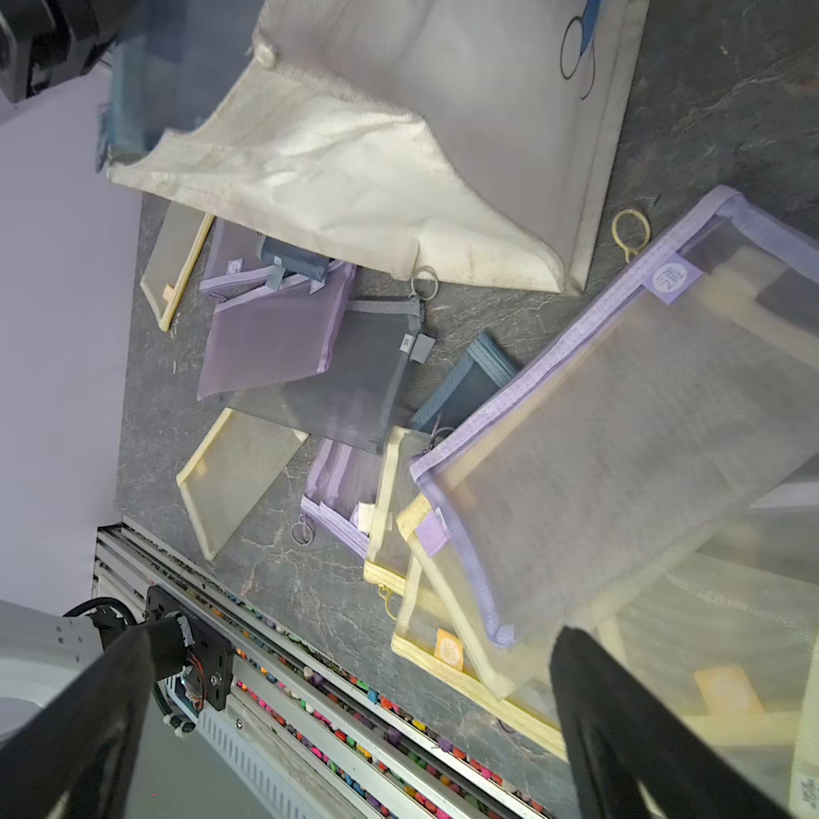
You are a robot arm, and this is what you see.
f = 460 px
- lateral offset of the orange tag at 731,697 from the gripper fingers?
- Right by 19 cm
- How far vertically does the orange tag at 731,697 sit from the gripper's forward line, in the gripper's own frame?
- Down by 14 cm
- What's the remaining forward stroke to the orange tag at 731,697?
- 8 cm
